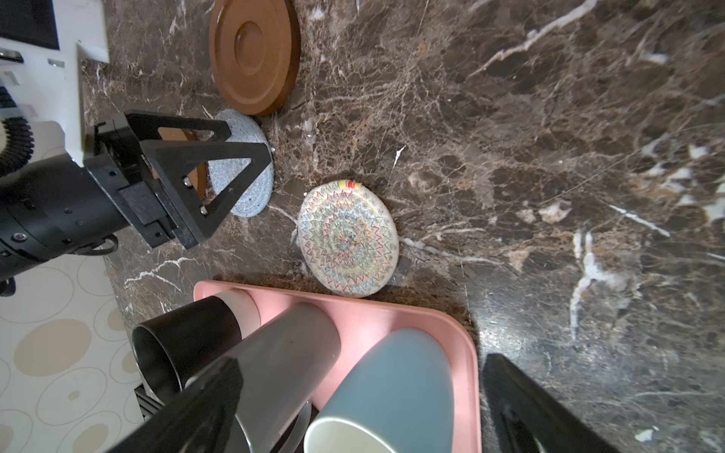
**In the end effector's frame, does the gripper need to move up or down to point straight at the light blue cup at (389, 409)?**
down

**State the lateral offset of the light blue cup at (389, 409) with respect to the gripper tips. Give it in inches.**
right: 0.6 in

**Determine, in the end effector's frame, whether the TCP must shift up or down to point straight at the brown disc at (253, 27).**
up

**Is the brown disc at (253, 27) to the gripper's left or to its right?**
left

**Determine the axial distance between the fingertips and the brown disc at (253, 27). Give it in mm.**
222 mm

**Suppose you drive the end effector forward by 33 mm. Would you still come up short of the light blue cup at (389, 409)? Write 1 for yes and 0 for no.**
0

